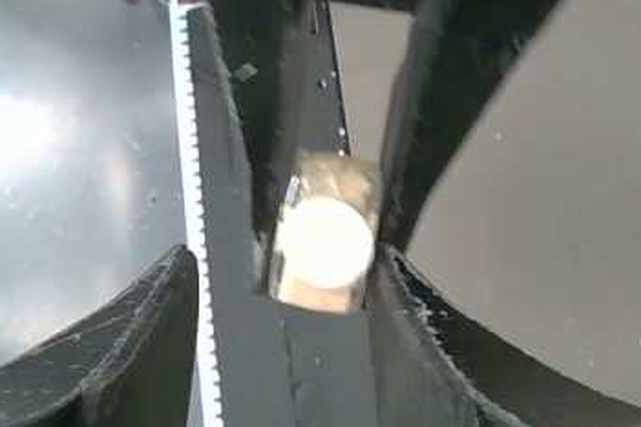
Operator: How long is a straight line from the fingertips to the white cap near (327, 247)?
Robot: 2.7 cm
